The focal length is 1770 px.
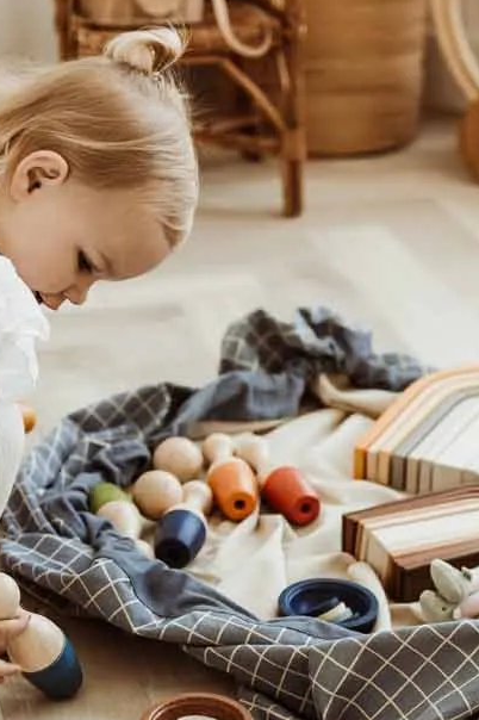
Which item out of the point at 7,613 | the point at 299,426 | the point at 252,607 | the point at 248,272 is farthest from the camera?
the point at 248,272

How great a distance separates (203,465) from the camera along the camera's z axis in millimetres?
2078

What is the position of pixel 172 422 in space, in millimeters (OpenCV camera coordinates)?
(-82, 76, 2161)

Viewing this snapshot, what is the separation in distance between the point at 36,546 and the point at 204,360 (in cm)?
65

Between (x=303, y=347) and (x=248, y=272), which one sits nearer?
(x=303, y=347)

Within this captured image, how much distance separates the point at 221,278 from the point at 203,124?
37cm

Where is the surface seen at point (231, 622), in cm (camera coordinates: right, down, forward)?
(-1, 25, 167)

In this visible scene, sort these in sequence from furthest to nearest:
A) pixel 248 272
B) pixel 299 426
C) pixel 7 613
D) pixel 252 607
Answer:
pixel 248 272, pixel 299 426, pixel 252 607, pixel 7 613

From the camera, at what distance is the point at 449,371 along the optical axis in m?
2.21

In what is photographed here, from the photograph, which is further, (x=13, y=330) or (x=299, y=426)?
(x=299, y=426)

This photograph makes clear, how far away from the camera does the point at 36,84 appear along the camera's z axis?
167 cm

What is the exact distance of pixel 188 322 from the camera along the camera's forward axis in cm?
257

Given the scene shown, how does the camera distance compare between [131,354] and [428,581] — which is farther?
[131,354]

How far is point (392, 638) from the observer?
1.60 m

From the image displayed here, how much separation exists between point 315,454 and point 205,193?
3.60 feet

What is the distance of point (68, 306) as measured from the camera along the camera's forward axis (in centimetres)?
258

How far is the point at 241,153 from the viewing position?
3341 mm

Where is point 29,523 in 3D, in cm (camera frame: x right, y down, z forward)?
(-23, 18, 191)

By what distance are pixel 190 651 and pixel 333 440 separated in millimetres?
540

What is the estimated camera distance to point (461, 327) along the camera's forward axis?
2559mm

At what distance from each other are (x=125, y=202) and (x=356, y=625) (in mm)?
475

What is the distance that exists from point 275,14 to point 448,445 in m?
1.19

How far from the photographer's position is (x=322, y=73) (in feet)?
10.7
